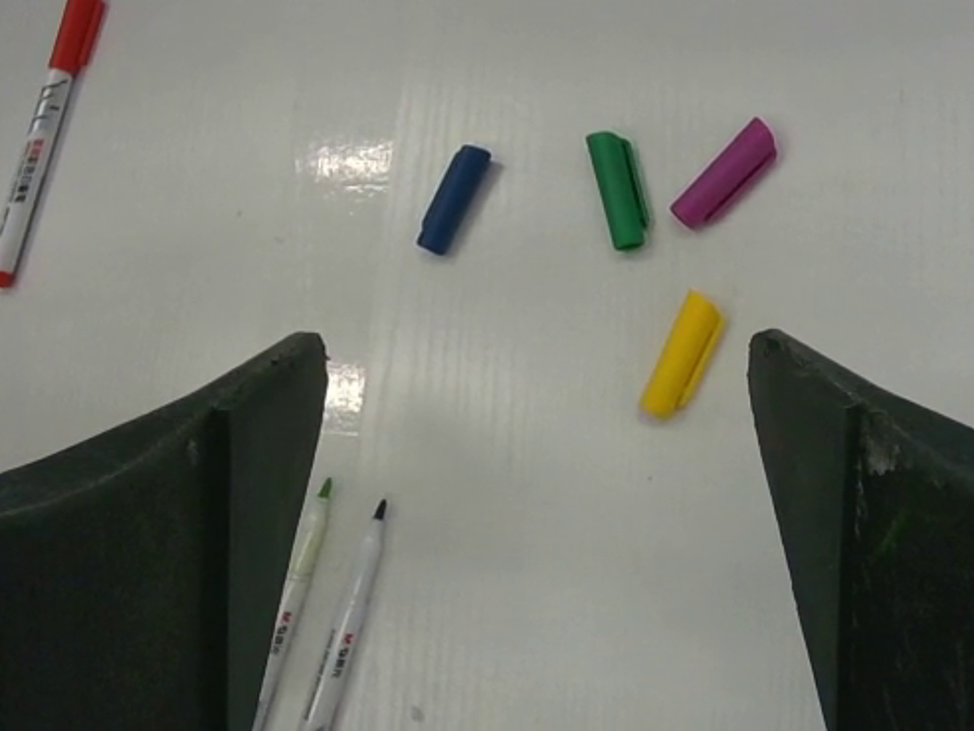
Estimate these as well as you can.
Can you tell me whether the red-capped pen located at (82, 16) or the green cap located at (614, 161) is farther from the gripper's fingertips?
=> red-capped pen
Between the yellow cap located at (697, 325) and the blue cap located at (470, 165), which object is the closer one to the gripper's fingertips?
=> yellow cap
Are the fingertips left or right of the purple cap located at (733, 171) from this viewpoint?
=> left
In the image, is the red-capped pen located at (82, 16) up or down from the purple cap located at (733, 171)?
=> up
